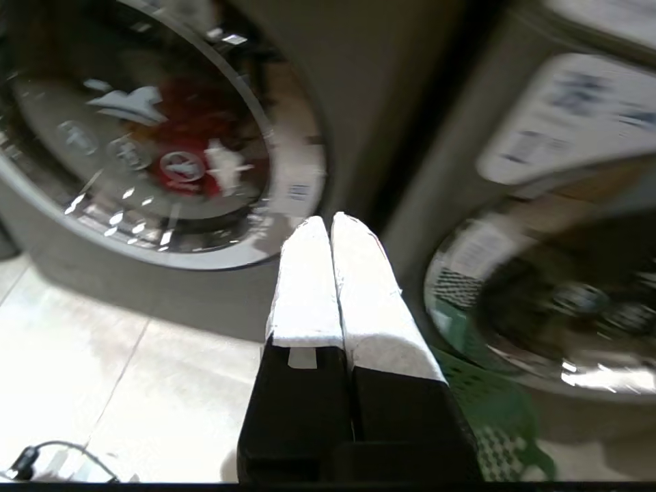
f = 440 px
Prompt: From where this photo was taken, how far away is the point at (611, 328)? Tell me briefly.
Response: Approximately 25.8in.

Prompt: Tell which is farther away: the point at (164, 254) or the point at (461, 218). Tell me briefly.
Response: I'd go with the point at (164, 254).

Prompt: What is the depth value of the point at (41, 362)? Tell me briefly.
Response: Around 36.2in.

